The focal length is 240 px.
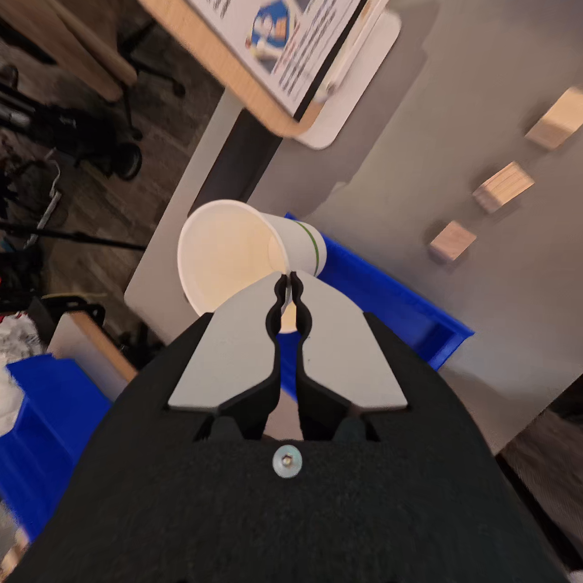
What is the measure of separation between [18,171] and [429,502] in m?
2.985

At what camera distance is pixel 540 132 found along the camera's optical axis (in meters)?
0.320

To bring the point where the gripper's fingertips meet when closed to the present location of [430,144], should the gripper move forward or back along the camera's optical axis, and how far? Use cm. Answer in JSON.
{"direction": "forward", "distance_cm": 23.6}

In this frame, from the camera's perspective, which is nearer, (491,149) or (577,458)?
(491,149)

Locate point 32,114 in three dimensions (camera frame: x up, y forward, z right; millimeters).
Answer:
(978, 1350, -1429)

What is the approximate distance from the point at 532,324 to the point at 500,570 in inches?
16.82

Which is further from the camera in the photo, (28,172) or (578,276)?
(28,172)

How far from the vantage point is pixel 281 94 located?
28.9cm

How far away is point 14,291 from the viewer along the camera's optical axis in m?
0.998

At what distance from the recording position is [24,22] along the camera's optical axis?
2.910 ft

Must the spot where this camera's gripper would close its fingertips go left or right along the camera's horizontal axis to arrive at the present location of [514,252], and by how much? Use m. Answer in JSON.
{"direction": "right", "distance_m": 0.316}

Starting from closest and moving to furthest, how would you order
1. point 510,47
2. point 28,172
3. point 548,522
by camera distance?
point 510,47
point 548,522
point 28,172

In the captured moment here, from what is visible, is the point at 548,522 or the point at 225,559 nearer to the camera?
the point at 225,559

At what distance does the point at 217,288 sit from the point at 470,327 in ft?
1.237

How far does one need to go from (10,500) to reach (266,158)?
2.582 feet

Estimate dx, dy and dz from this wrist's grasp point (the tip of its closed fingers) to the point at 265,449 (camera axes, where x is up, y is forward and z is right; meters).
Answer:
(-0.042, -0.093, -0.004)

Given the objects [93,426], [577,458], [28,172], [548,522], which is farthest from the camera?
[28,172]

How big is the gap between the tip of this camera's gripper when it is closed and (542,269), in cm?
39.4

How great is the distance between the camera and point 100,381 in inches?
19.84

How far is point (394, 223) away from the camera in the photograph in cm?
39.9

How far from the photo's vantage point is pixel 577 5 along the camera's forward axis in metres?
0.317

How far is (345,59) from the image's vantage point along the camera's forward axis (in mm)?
288

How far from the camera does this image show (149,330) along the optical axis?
1.560 metres

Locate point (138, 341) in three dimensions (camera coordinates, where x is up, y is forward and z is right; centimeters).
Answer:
(-32.6, 159.5, -99.9)

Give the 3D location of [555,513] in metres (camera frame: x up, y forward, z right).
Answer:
(-0.807, 0.889, 0.958)

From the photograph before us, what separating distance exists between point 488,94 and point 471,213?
0.169 metres

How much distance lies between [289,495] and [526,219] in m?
0.461
